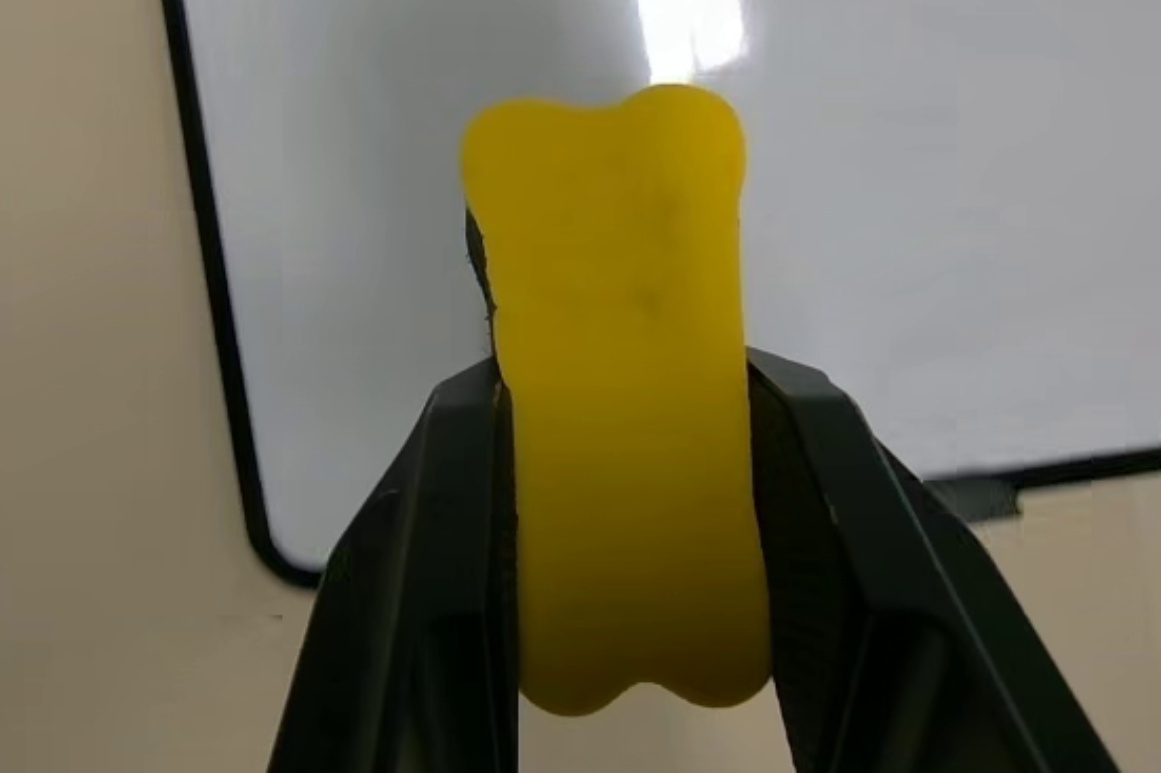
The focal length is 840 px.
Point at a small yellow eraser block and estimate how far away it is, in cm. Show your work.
Pixel: (605, 207)
Endpoints: (599, 109), (633, 683)
Size in the image = sqrt((633 - 599)^2 + (683 - 109)^2) = 575 px
Real size ≈ 5.6 cm
Distance = focal length * real size / size in the image = 840 * 5.6 / 575 = 8.2 cm
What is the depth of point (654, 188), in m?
0.084
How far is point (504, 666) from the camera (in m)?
0.064
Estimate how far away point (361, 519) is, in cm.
6.7
